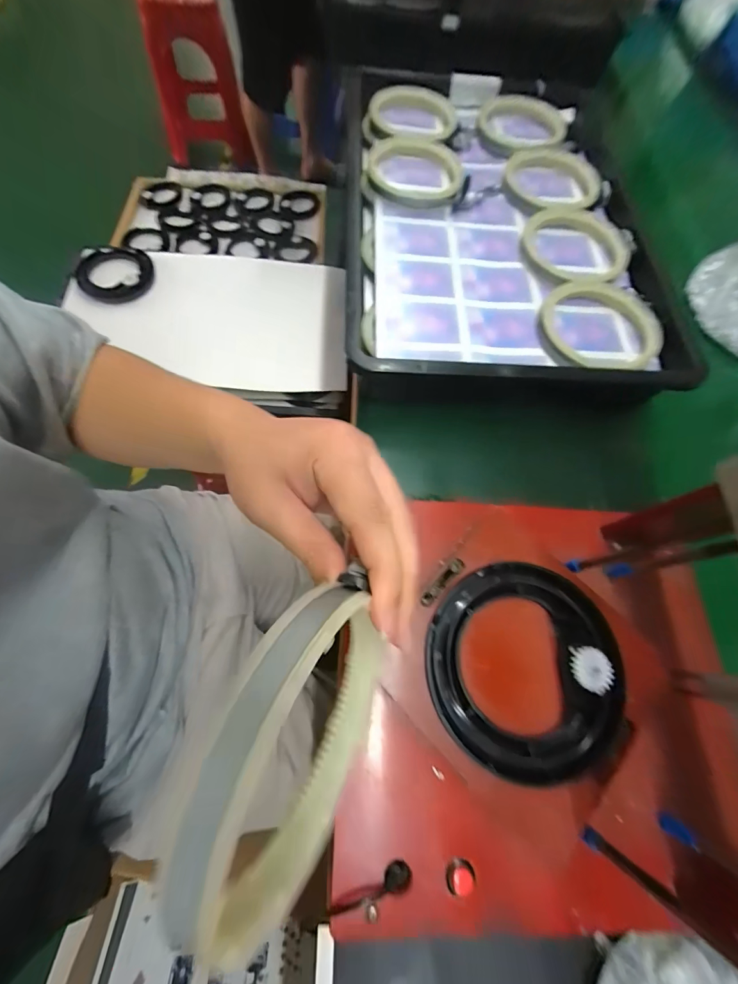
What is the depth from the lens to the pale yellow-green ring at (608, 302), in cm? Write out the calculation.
Opposite edges: (539, 327), (661, 327)
Actual size parallel to the image plane ≈ 13.4 cm
Size in the image = 661 − 539 = 122 px
Focal length ≈ 360 px
Depth = focal length × actual size ÷ size in the image = 360 × 13.4 ÷ 122 = 39.5 cm
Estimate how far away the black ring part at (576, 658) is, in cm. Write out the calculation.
Opposite edges: (525, 563), (525, 785)
Actual size parallel to the image plane ≈ 15.1 cm
Size in the image = 785 − 563 = 222 px
Depth = focal length × actual size ÷ size in the image = 360 × 15.1 ÷ 222 = 24.5 cm
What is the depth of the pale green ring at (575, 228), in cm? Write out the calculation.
Opposite edges: (520, 246), (628, 246)
Actual size parallel to the image plane ≈ 13.1 cm
Size in the image = 628 − 520 = 108 px
Depth = focal length × actual size ÷ size in the image = 360 × 13.1 ÷ 108 = 43.7 cm
